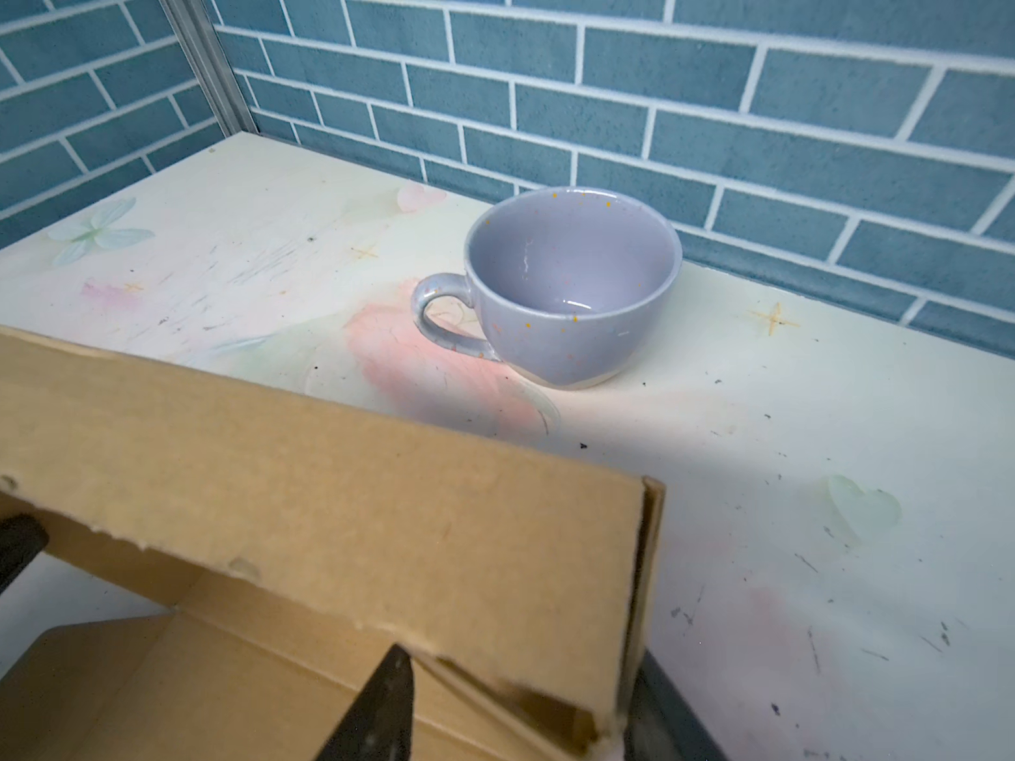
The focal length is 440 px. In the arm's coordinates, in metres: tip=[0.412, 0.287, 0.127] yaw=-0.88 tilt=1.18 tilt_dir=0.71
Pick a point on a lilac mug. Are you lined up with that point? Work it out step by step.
Lilac mug: pixel (565, 280)
Spot straight below the gripper: (519, 733)
Offset right in the image ≈ 0.040 m
Offset up in the image ≈ 0.242 m
Image right, in the arm's axes = (cos(yaw), sin(yaw)) = (cos(-0.88), sin(-0.88)) = (0.637, -0.771)
Image up, in the arm's axes = (-sin(yaw), cos(yaw)) = (0.771, 0.637)
Move = offset right * image right + offset up * image up = 0.040 * (0.637, -0.771) + 0.242 * (0.771, 0.637) = (0.212, 0.123) m
New position = tip + move = (0.412, 0.287) + (0.212, 0.123) = (0.624, 0.410) m
Length of the move = sqrt(0.212^2 + 0.123^2) = 0.245 m
Lined up (within 0.02 m)? 0.245 >= 0.02, so no
